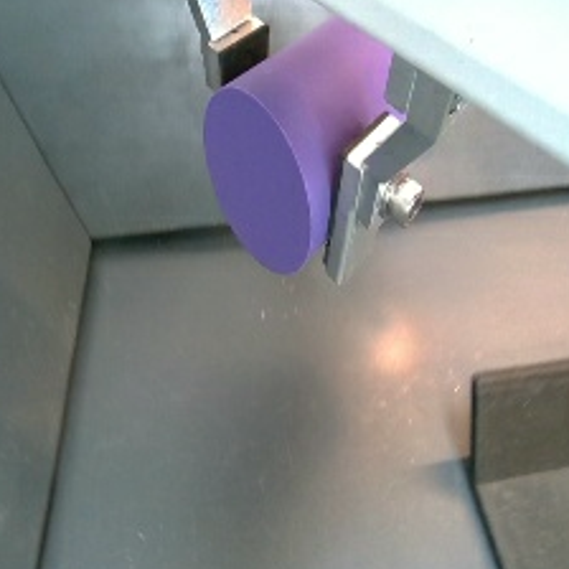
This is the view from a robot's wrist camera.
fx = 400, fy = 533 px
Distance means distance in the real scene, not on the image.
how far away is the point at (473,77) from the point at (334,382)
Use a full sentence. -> Between the point at (334,382) and the point at (473,77), the distance is 17.5 centimetres.
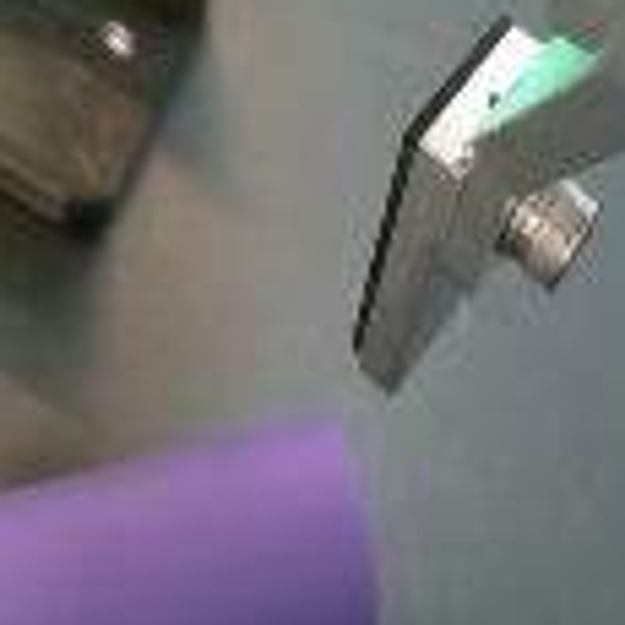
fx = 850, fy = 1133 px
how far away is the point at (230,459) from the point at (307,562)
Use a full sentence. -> Between the point at (307,562) and the point at (230,459), the distance is 2.6 centimetres.
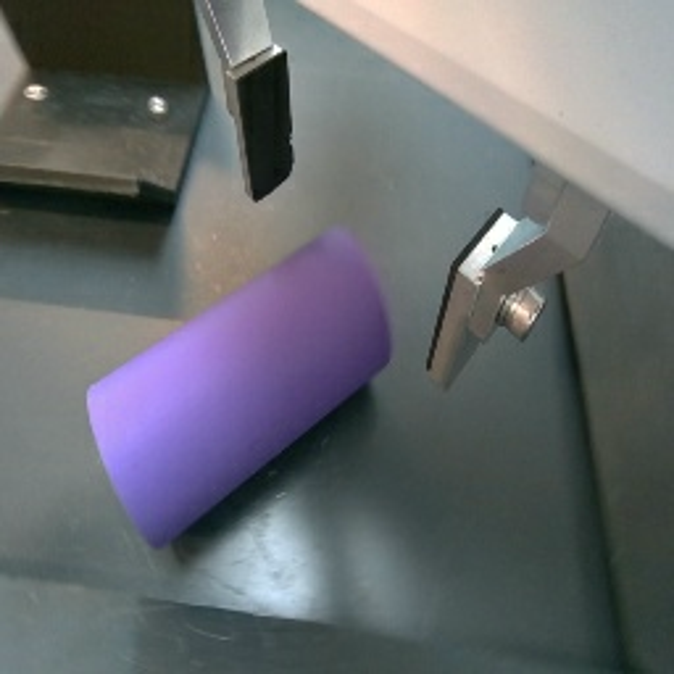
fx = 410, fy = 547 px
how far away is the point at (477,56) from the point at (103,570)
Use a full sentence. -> Between the point at (103,570) and the point at (477,56), the distance is 17.4 centimetres.
